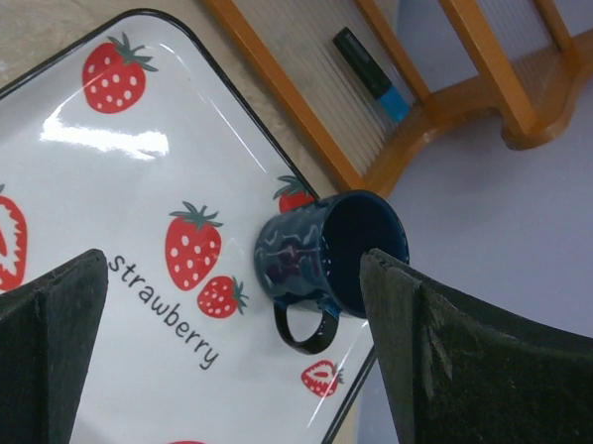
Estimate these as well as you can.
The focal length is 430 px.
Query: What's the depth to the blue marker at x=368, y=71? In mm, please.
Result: about 415 millimetres
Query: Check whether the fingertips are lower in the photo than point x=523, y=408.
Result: no
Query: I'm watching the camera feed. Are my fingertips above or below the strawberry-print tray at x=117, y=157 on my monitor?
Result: below
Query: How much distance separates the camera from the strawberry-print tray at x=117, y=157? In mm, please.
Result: about 301 millimetres
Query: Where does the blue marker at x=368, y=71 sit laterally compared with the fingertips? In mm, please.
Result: right by 128 millimetres
